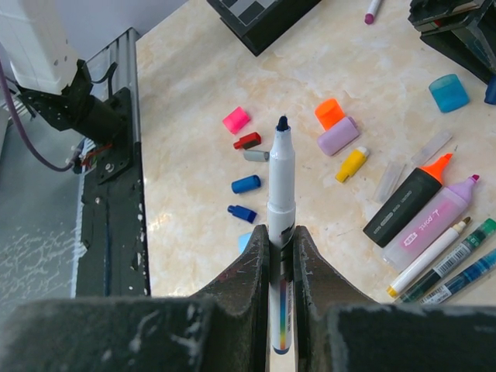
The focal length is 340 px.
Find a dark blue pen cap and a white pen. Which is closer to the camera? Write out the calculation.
Dark blue pen cap: at (246, 184), depth ~ 37.4 cm
White pen: at (449, 235), depth ~ 26.2 cm
Depths: 26.2 < 37.4
Answer: white pen
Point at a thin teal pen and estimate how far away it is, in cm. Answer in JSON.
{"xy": [495, 257], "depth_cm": 24.2}
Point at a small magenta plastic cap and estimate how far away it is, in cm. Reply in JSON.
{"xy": [237, 119], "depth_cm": 42.8}
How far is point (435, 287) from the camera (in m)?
0.258
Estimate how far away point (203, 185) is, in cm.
42.4
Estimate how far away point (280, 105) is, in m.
0.422
